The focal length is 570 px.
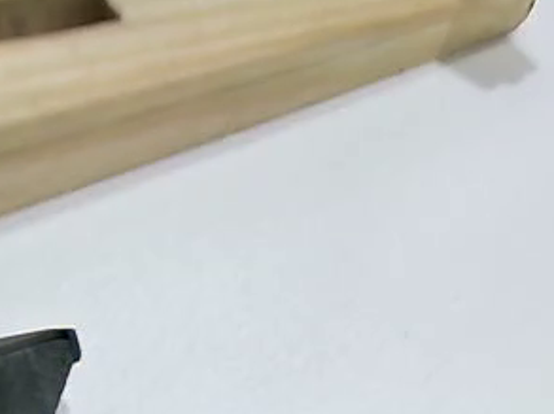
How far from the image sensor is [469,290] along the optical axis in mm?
156

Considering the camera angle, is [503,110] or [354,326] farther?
[503,110]

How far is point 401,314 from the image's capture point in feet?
0.48

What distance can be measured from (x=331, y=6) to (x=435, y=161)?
0.180 feet

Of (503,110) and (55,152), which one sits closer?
(55,152)

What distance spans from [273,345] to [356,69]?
9.6 centimetres

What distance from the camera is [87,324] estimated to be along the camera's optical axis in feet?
0.41

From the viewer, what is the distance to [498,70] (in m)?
0.23

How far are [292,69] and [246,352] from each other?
0.08 metres

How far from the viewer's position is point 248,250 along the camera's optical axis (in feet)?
0.48

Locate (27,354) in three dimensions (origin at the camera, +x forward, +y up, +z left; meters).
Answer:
(0.087, -0.022, 0.036)

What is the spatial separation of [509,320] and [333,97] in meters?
0.09

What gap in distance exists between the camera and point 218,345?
0.13 metres

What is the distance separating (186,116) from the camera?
153 mm

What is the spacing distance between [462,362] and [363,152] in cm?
7.1

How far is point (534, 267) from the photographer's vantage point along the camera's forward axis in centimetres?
16.9

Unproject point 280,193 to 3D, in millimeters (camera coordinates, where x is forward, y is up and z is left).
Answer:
(160, 3, -1)

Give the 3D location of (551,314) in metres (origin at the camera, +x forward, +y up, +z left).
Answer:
(0.159, -0.031, -0.081)

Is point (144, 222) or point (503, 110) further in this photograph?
point (503, 110)

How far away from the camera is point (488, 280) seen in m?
0.16

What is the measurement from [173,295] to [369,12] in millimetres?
104
